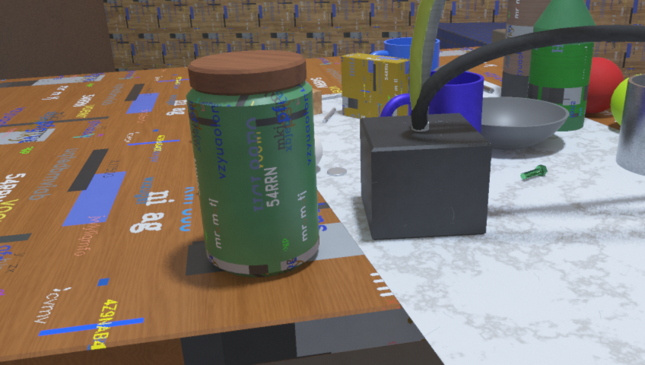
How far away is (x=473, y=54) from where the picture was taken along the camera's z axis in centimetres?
40.6

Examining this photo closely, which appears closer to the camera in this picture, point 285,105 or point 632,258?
point 285,105

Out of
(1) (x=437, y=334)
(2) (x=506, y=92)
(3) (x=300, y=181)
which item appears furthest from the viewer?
(2) (x=506, y=92)

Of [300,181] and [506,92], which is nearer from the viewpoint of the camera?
[300,181]

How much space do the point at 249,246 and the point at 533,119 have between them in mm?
407

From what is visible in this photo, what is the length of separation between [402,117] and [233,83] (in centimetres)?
17.7

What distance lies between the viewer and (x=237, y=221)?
36.5cm

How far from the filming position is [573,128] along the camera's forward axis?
2.133 ft

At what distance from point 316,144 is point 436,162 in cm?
16.8

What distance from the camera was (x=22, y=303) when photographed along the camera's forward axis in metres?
0.37

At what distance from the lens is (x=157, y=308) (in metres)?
0.36

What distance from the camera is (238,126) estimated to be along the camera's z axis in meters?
0.34

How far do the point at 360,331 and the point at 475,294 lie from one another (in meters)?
0.07

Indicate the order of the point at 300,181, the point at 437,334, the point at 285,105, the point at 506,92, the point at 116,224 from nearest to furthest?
the point at 437,334, the point at 285,105, the point at 300,181, the point at 116,224, the point at 506,92

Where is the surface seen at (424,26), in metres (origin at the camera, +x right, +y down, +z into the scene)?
(0.068, -0.104, 0.390)

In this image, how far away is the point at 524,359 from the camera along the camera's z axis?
0.30 m

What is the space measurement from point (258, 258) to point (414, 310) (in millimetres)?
103

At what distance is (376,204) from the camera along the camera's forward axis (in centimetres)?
41.4

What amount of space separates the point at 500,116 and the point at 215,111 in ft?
1.37

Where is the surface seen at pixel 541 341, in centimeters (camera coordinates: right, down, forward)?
(11.7, 8.5, 31.2)

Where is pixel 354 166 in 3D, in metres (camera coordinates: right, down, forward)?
(0.032, -0.015, 0.572)

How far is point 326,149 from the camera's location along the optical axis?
2.053 ft

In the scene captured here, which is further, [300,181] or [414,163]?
[414,163]
